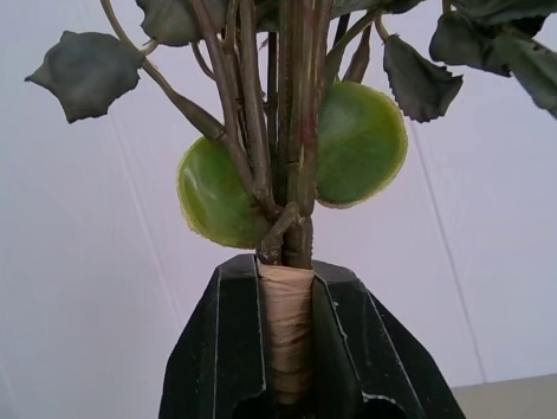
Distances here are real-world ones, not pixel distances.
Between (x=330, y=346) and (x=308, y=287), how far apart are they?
0.67 inches

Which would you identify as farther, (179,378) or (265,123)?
(265,123)

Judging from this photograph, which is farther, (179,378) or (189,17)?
(189,17)

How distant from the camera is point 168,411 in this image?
0.059 metres

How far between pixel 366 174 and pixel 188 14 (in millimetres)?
51

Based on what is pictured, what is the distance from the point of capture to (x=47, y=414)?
2.601 feet

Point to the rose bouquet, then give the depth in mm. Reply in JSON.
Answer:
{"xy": [287, 156], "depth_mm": 93}

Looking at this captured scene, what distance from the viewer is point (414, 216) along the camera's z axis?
1.934 ft

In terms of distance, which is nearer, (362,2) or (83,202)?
(362,2)

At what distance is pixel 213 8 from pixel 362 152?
1.69 inches

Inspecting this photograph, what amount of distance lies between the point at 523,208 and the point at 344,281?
54.7cm

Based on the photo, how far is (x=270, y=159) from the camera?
9.4 centimetres

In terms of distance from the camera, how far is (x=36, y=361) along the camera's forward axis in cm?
78.3

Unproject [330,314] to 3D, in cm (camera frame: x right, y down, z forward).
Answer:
(0.8, 1.6, 7.4)

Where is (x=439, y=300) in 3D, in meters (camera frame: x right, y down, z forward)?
(0.199, 0.113, 0.595)

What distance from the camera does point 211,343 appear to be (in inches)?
2.61

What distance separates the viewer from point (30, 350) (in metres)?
0.782

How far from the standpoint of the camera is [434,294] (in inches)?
23.43
